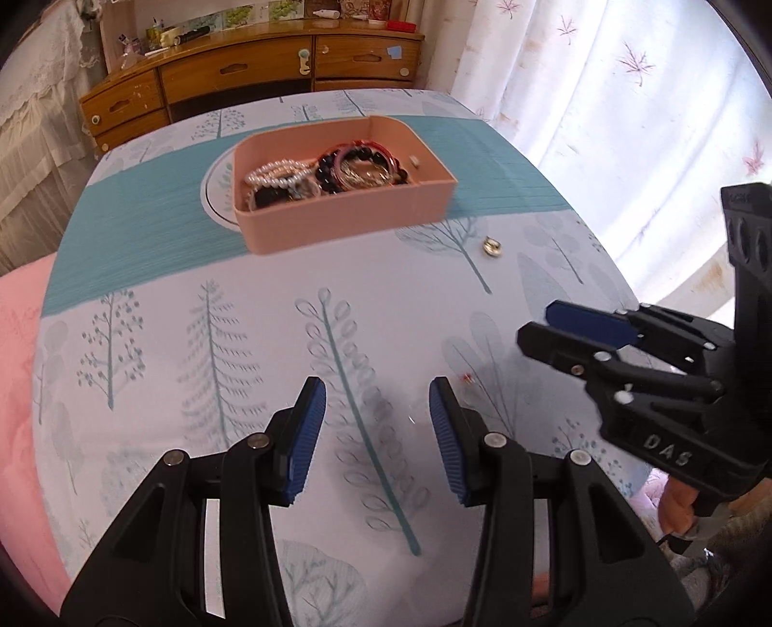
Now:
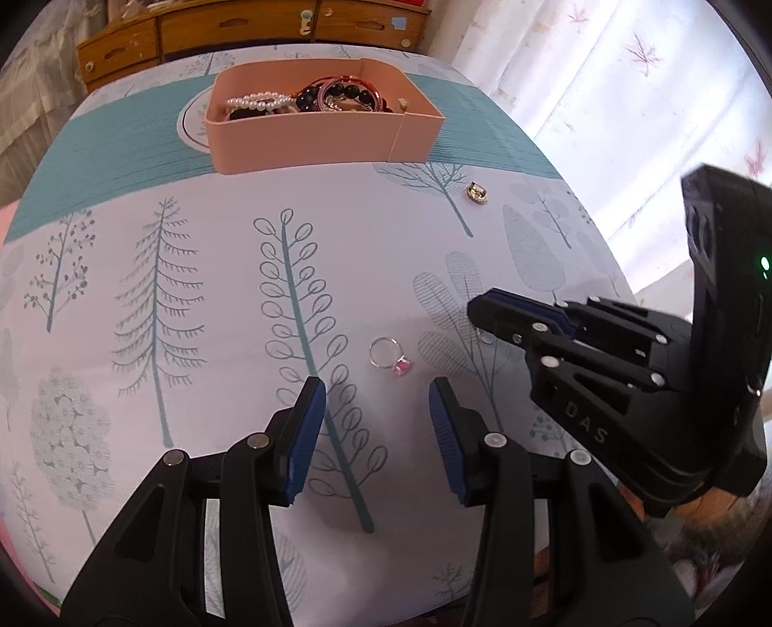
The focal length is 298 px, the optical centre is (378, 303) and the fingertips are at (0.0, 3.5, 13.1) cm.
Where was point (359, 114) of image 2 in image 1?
[378, 191]
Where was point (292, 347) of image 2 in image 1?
[345, 416]
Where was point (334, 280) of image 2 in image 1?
[375, 354]
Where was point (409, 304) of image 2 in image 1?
[440, 368]
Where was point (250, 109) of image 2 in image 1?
[273, 187]
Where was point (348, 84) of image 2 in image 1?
[360, 147]
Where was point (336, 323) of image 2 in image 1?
[380, 392]
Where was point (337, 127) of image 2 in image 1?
[360, 206]
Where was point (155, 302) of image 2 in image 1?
[216, 384]
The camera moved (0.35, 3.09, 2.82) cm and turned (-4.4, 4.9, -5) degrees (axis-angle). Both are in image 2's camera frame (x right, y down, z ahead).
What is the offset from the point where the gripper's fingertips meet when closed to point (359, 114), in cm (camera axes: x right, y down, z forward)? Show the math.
Match in image 1: (378, 191)
Lens distortion: too large to triangulate
Estimated depth ≈ 17.5 cm
Right of the camera ≈ -1.3 cm
Down from the camera ≈ -13.0 cm
From the fingertips = (right, down, depth) - fingertips = (-1.3, -13.0, 17.5) - (0.0, 3.5, 13.1) = (-1.3, -16.5, 4.4) cm
Between the fingers? no
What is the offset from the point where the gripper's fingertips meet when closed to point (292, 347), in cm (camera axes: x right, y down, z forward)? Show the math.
Match in image 1: (345, 416)
Lens distortion: too large to triangulate
Estimated depth ≈ 14.7 cm
Right of the camera ≈ -4.4 cm
Down from the camera ≈ 2.3 cm
From the fingertips = (right, down, depth) - fingertips = (-4.4, 2.3, 14.7) - (0.0, 3.5, 13.1) = (-4.4, -1.2, 1.6) cm
Between the fingers? no
